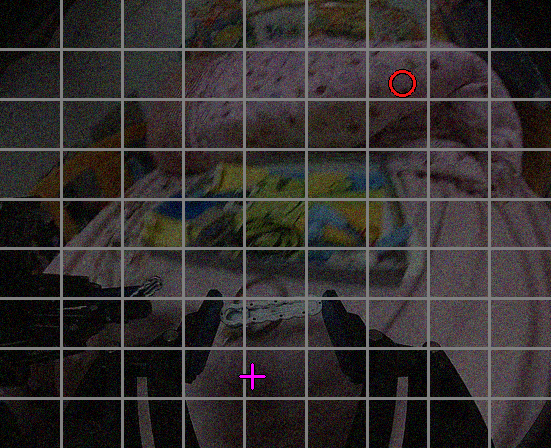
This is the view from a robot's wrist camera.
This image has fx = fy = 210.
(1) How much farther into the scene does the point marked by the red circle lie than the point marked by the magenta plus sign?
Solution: 58 millimeters
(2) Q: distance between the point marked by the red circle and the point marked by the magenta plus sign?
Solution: 391 millimeters
